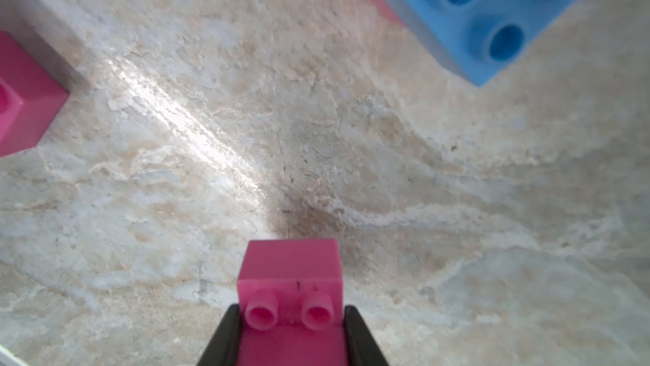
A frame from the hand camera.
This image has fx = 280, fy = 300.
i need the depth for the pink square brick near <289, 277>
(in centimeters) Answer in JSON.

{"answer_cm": 8.5}

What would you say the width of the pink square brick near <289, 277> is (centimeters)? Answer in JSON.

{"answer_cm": 3.1}

